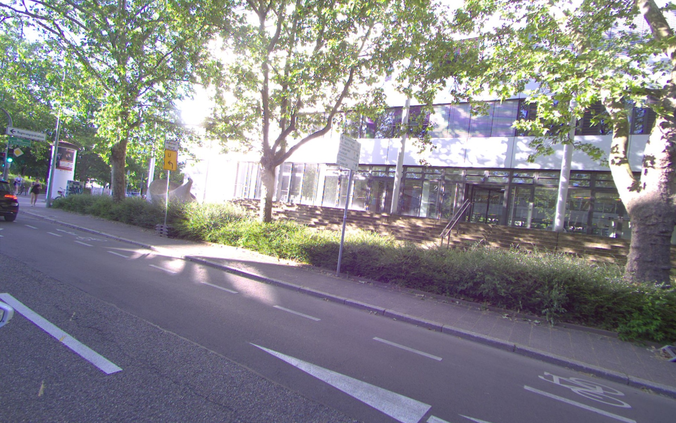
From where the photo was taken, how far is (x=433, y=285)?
8.34 metres

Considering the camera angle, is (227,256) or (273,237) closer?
(227,256)

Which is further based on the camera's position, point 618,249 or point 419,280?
point 618,249

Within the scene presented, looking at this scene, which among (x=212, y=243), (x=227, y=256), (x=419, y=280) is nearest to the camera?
(x=419, y=280)

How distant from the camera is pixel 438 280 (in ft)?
26.8

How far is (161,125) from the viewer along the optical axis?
59.8 feet

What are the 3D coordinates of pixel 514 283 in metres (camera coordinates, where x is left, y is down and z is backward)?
(-3.79, 1.30, -7.52)

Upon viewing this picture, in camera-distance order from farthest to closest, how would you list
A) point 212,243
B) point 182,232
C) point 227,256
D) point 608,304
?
1. point 182,232
2. point 212,243
3. point 227,256
4. point 608,304

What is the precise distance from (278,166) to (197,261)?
13.7 feet

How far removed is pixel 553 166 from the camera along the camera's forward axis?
59.3ft

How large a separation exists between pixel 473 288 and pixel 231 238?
25.7 feet

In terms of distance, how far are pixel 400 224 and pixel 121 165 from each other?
1393cm

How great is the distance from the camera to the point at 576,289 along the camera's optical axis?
22.2 ft

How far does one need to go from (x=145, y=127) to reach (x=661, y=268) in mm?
23228

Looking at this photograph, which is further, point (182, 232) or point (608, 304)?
point (182, 232)

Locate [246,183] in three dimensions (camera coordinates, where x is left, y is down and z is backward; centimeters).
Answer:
(807, -316, -3012)

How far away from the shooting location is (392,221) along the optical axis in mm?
17499

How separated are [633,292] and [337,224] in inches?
507

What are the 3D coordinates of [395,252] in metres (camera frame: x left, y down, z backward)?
(-1.54, 0.84, -9.58)

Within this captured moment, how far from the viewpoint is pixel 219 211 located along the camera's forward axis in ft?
43.6

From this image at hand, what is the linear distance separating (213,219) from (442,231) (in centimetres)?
983

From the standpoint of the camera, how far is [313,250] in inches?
402

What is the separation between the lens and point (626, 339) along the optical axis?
20.3 feet
